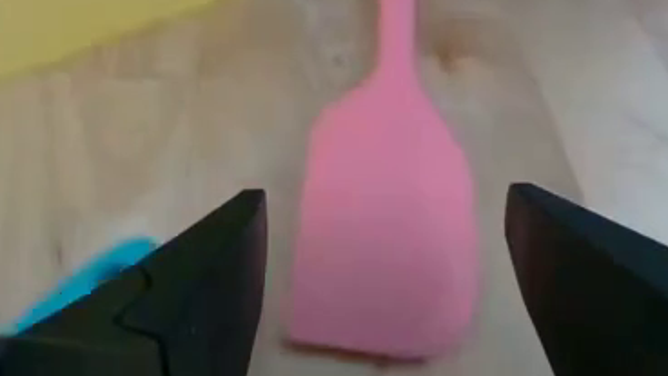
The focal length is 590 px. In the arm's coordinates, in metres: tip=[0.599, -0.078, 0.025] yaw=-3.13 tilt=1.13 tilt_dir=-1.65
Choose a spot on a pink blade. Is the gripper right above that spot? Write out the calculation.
Pink blade: pixel (382, 227)
Spot straight below the gripper: (366, 244)
Gap right in the image ≈ 0.004 m
Gap up in the image ≈ 0.004 m
Image right, in the arm's axes = (cos(yaw), sin(yaw)) = (cos(-3.13), sin(-3.13)) = (-1.000, -0.012)
Image up, in the arm's axes = (-sin(yaw), cos(yaw)) = (0.012, -1.000)
Move = gap right × image right + gap up × image up = 0.004 × (-1.000, -0.012) + 0.004 × (0.012, -1.000) = (-0.004, -0.004) m
Target = tip + move = (0.599, -0.078) + (-0.004, -0.004) = (0.595, -0.082) m
Length of the move = √((-0.004)² + (-0.004)²) = 0.006 m
Lined up (within 0.02 m)? 0.006 < 0.02, so yes
